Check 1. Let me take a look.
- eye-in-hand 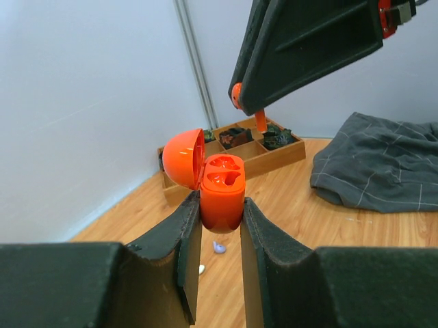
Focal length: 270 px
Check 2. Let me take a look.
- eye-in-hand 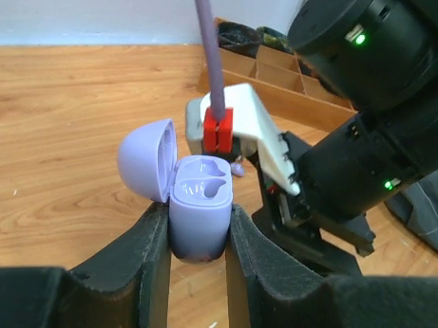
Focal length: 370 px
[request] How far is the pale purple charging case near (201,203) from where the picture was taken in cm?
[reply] 11.2 cm
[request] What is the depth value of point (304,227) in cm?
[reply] 24.1 cm
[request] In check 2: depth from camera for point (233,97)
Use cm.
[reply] 22.5 cm
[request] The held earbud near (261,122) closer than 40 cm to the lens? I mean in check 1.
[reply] Yes
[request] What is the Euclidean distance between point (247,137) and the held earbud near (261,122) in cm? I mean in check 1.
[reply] 53.8 cm
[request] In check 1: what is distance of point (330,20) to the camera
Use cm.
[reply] 13.5 cm
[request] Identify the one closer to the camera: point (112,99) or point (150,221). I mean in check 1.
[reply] Point (150,221)
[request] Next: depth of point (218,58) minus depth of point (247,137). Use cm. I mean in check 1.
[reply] 17.1 cm
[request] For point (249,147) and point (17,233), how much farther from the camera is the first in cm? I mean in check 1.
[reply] 15.7 cm
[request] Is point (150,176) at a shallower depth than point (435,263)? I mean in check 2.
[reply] Yes
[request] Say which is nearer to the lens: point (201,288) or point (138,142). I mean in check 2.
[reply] Point (138,142)
